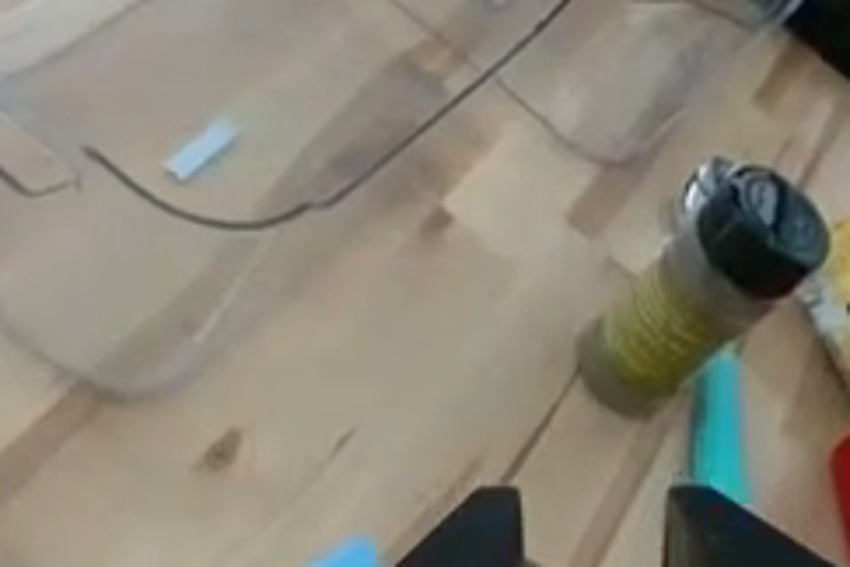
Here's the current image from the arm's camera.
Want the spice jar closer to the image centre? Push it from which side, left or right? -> right
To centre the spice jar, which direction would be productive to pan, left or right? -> right
